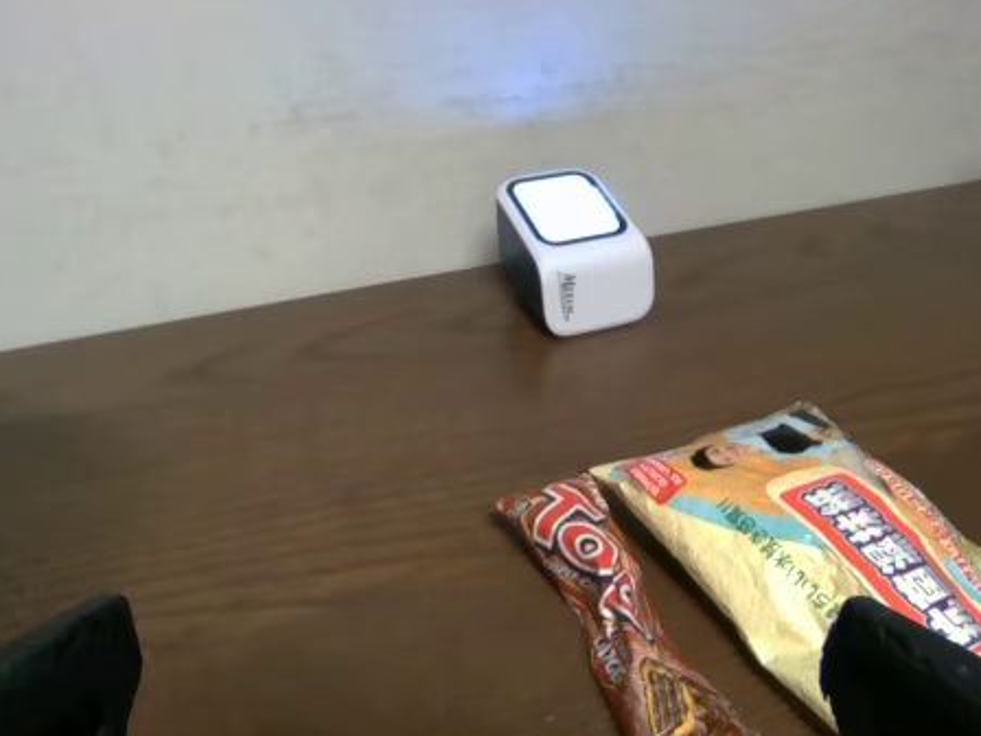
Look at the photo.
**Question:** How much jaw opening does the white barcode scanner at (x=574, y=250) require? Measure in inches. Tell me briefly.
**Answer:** The white barcode scanner at (x=574, y=250) measures 4 in across.

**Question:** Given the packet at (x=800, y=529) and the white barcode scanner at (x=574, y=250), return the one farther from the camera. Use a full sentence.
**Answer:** In terms of distance to the camera, between the packet at (x=800, y=529) and the white barcode scanner at (x=574, y=250) the larger belongs to the white barcode scanner.

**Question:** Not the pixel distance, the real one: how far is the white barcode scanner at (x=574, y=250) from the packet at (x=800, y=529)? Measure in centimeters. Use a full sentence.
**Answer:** The real-world distance between the white barcode scanner at (x=574, y=250) and the packet at (x=800, y=529) is approximately 27 cm.

